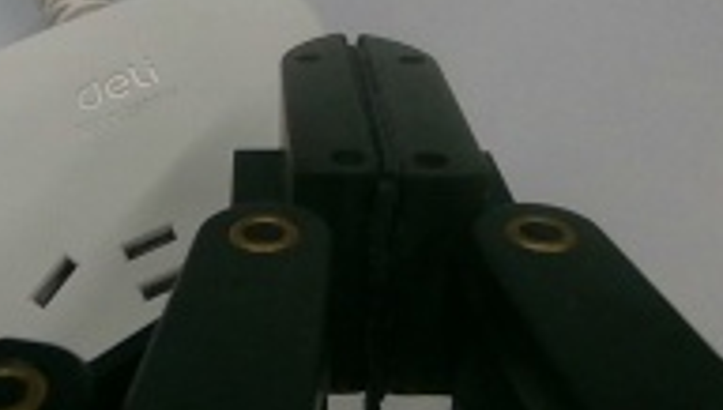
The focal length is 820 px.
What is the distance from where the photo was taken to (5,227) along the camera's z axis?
0.115 metres

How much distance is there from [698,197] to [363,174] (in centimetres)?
10.5

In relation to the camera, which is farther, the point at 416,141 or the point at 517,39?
the point at 517,39

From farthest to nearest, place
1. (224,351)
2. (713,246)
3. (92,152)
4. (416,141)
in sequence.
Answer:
1. (713,246)
2. (92,152)
3. (416,141)
4. (224,351)

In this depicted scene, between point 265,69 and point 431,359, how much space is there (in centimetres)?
6.1

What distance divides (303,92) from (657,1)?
11.5 centimetres

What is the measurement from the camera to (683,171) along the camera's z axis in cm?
16.7

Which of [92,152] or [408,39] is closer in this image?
[92,152]

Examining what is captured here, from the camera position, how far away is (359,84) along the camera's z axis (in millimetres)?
100

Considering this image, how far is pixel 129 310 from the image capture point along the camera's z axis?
11.4 centimetres

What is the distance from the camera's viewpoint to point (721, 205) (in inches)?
6.52

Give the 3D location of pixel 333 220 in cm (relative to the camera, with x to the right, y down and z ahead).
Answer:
(-0.3, 0.1, 8.5)

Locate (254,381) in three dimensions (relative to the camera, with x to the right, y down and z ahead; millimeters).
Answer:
(-8, 13, 60)

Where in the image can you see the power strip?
(103, 159)

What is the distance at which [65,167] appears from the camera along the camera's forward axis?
11.9 centimetres

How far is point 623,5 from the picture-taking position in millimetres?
180

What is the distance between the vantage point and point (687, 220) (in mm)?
164

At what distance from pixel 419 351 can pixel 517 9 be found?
0.357 ft
